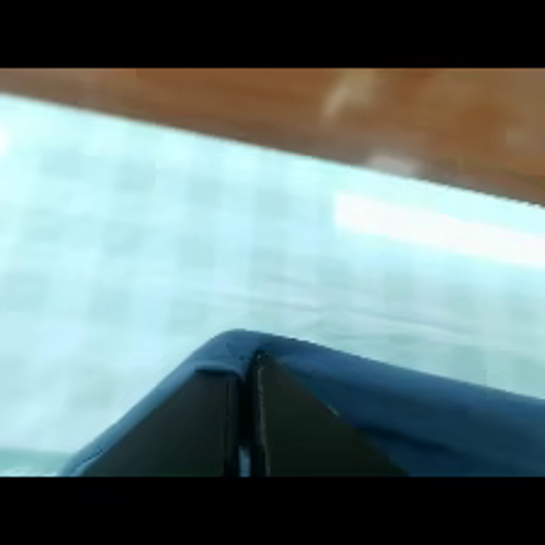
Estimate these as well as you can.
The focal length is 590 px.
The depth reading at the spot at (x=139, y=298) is 0.577 m.
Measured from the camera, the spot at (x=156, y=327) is 0.566 m away.
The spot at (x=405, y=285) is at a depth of 0.660 m.
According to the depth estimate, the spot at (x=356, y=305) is 0.633 m from the camera.
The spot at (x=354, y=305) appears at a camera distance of 0.632 m.
